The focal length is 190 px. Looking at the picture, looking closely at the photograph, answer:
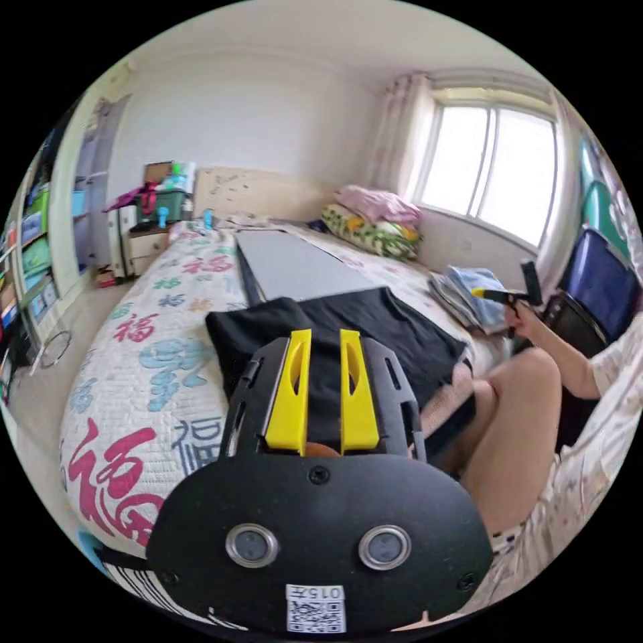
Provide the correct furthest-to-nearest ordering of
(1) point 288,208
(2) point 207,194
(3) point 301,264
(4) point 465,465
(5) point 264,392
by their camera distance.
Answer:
1. (1) point 288,208
2. (2) point 207,194
3. (3) point 301,264
4. (4) point 465,465
5. (5) point 264,392

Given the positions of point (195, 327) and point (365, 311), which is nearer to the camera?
point (195, 327)

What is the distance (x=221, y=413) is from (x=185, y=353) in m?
0.166

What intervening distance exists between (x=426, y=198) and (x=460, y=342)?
83.01 inches

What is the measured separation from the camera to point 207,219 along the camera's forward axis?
1.336 m

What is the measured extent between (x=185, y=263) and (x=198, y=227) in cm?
88.8

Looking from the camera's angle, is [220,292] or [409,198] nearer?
[220,292]

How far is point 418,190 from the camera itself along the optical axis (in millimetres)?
1678

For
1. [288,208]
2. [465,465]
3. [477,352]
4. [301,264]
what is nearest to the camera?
[465,465]

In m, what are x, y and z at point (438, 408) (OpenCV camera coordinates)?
(0.229, 0.162, 0.316)

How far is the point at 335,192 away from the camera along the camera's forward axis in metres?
1.832

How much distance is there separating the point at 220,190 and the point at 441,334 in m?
2.373

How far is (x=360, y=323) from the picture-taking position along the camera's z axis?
1.595 feet

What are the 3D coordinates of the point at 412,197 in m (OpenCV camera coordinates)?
(1.020, -1.503, 1.734)

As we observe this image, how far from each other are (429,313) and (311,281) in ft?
1.582

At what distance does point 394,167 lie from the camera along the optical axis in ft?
5.104

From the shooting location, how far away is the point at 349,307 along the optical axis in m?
0.545

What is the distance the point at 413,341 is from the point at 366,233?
1.324m

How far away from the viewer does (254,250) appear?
0.891 metres

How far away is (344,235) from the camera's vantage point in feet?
5.578

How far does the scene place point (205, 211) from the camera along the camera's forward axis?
1284 millimetres

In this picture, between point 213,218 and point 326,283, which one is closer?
point 326,283

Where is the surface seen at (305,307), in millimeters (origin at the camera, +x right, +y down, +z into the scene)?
(-52, -52, 497)
